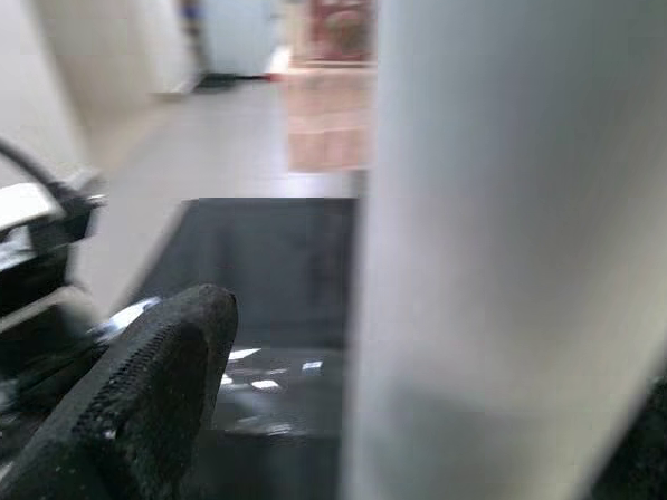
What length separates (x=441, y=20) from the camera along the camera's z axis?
0.04 metres

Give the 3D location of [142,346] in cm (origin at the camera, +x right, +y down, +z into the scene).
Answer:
(-3.0, 1.5, 7.1)

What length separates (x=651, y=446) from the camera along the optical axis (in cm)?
6.4

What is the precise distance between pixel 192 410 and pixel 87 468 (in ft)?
0.06

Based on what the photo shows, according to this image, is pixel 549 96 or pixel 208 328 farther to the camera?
pixel 208 328

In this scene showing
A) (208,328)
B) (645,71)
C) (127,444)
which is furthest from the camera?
(208,328)

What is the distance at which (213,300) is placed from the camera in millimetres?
89

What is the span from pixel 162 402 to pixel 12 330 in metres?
0.16

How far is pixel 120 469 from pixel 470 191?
5.6cm

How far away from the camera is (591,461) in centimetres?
6.7

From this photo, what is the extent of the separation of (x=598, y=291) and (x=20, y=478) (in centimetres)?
7.2

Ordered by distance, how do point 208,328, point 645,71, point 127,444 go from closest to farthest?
point 645,71, point 127,444, point 208,328

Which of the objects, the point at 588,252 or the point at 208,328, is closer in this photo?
the point at 588,252

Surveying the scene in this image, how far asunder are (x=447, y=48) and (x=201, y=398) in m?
0.07

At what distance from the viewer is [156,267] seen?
1.491 feet

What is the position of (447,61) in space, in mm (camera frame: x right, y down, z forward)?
(11, -18, 42)

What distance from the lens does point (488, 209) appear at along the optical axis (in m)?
0.05

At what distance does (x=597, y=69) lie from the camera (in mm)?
39

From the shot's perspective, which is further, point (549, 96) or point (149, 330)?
point (149, 330)

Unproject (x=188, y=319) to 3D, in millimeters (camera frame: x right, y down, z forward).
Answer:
(-25, 12, 79)

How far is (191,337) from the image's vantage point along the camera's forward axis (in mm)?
78

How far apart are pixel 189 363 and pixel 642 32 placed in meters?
0.07

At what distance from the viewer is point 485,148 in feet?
0.14
